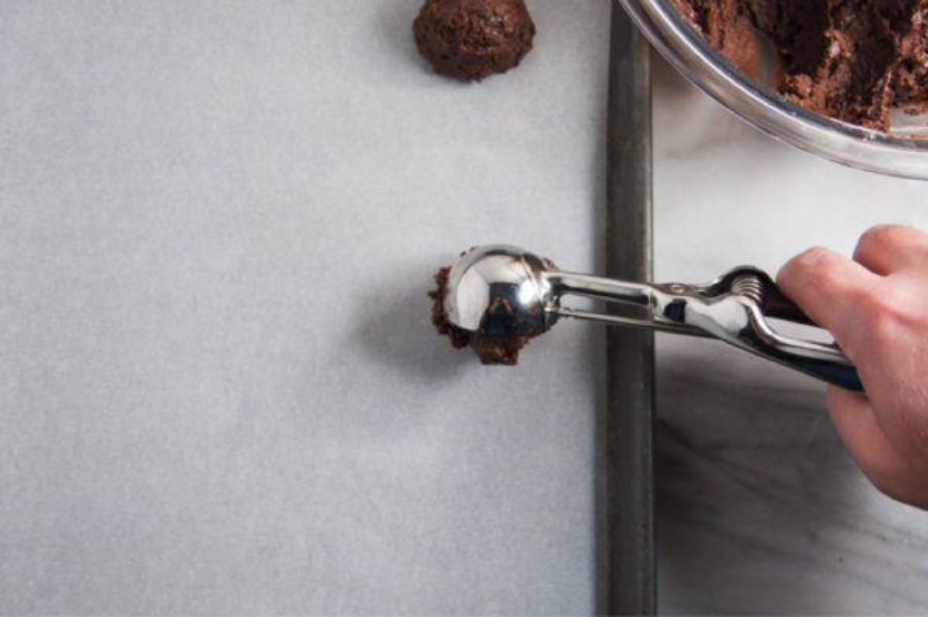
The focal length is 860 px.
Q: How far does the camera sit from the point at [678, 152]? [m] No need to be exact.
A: 0.34
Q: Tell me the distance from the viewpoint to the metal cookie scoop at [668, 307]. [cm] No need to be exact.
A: 29
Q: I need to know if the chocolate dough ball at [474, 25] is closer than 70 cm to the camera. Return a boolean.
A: true
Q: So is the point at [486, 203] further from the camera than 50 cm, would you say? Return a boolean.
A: false
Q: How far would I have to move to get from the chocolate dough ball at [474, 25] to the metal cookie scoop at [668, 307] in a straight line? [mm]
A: 124
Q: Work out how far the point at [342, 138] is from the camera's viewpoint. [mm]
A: 331
